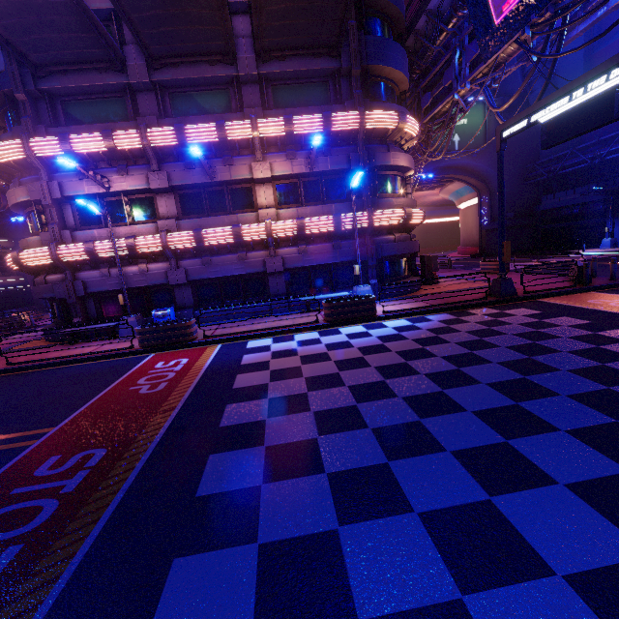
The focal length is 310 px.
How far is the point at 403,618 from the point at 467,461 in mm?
2259

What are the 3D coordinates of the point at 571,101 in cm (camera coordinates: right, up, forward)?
(835, 665, 988)

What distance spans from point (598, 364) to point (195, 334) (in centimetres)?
1264

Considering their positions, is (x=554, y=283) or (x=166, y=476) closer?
(x=166, y=476)

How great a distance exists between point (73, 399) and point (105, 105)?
14.5 metres

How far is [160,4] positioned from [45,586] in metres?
16.7

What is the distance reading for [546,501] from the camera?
3.52 meters

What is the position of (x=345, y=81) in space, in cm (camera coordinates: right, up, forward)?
(184, 1155, 1570)

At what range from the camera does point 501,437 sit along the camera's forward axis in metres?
4.71

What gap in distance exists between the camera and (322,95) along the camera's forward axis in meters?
16.0

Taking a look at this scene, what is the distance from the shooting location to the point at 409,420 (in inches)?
215

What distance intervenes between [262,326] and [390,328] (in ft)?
18.4

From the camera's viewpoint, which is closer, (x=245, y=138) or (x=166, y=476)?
(x=166, y=476)

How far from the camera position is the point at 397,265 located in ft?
60.0

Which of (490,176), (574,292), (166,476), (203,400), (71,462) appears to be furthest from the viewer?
(490,176)

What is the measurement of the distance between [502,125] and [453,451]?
1395cm

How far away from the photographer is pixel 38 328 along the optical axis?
2253 centimetres

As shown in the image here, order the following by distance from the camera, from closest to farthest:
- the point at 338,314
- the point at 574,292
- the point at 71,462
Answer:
1. the point at 71,462
2. the point at 338,314
3. the point at 574,292

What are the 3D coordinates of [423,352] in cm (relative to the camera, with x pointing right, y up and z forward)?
(321, -121, 873)

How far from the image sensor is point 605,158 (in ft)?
96.7

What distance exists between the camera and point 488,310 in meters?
12.6

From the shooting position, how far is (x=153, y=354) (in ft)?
39.7

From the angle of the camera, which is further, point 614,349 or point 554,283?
point 554,283
